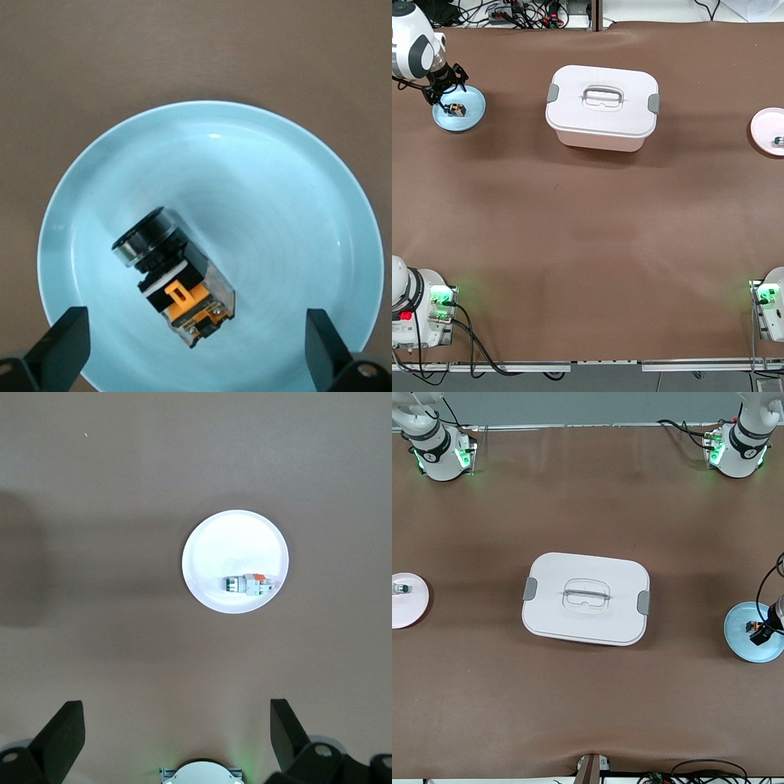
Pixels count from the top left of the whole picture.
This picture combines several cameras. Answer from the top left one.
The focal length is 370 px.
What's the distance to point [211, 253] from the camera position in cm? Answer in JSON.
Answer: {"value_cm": 21.4}
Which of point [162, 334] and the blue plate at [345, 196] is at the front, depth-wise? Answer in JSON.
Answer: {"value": "blue plate at [345, 196]"}
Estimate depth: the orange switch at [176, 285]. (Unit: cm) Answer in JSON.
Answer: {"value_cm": 18.6}
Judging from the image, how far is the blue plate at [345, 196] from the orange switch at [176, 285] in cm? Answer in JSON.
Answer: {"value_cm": 9.9}
